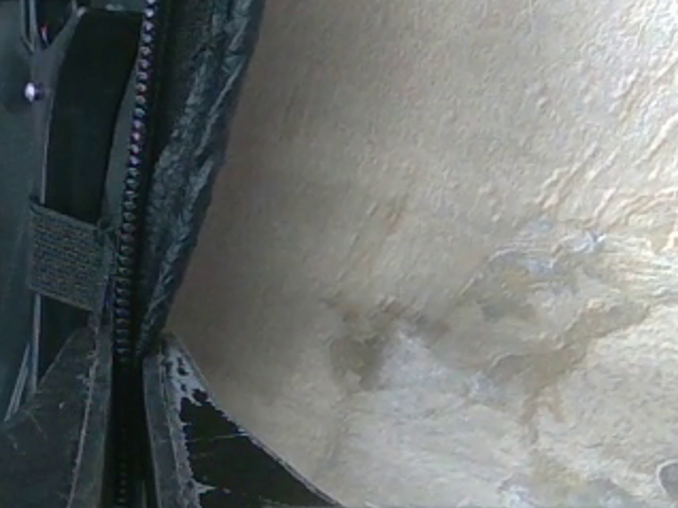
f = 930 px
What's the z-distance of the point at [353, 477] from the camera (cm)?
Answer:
19.0 cm
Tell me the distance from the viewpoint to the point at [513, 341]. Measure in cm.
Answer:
17.2 cm
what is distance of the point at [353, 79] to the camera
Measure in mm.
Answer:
174 mm
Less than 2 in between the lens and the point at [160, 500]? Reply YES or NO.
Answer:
NO
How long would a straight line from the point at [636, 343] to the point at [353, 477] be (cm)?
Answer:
6.0 cm
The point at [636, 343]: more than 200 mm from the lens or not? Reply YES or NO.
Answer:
NO
